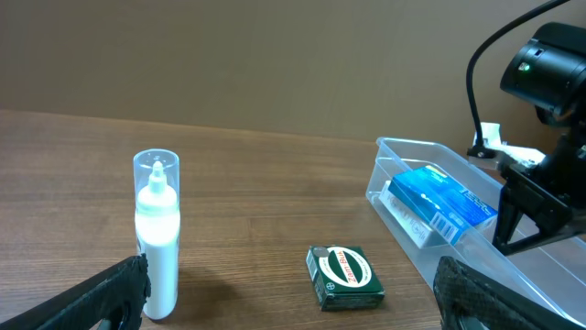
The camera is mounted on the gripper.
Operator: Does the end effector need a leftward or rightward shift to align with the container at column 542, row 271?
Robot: right
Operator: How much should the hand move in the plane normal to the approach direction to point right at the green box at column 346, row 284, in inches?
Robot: 2.0 inches to the right, 6.2 inches down
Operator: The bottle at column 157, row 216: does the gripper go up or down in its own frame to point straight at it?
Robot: down
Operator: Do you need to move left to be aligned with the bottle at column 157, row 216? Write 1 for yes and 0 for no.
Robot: 1
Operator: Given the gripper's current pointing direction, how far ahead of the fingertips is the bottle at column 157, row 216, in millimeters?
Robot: about 93 millimeters
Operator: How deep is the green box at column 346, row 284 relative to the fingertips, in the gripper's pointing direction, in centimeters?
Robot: about 13.6 centimeters
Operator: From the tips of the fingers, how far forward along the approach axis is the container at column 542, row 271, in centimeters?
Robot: about 18.1 centimeters
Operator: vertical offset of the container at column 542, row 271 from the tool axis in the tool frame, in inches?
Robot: 7.3 inches down
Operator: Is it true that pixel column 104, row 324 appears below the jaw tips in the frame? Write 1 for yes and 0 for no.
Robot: 1
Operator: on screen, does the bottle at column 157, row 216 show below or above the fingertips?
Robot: above
